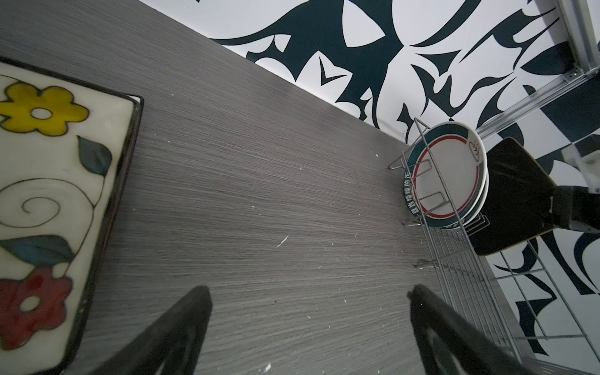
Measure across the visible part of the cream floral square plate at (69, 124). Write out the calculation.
Actual size ≈ 21.1 cm
Edge pixels: (71, 78), (71, 359)
Apparent size = 359 − 78 = 281 px
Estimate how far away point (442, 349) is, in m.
0.079
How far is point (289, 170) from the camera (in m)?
0.336
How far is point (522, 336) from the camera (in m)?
0.507
